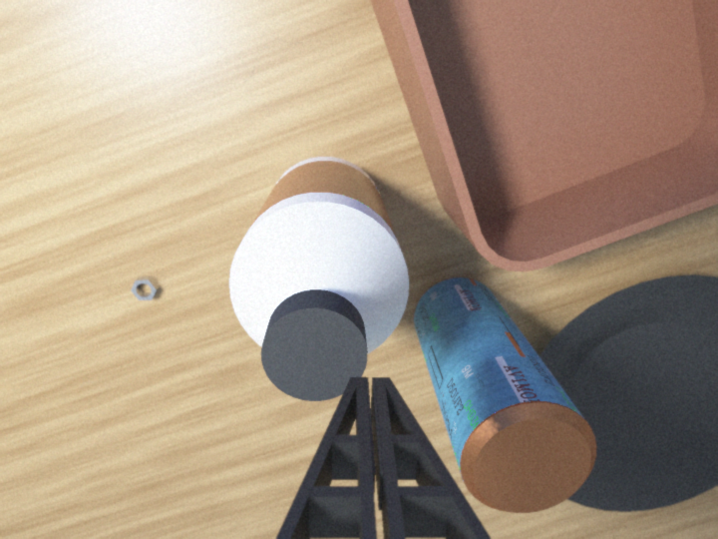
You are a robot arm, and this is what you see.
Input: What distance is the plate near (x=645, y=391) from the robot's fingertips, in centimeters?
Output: Around 28.5 cm.
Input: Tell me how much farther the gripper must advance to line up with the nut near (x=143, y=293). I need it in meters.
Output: Around 0.165 m.
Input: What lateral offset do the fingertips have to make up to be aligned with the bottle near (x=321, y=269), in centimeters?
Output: 1.3 cm to the left.
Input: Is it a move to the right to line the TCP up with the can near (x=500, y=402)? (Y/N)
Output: Y.
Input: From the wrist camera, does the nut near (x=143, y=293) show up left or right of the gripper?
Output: Left.
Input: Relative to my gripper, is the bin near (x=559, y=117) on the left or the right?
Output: Right.
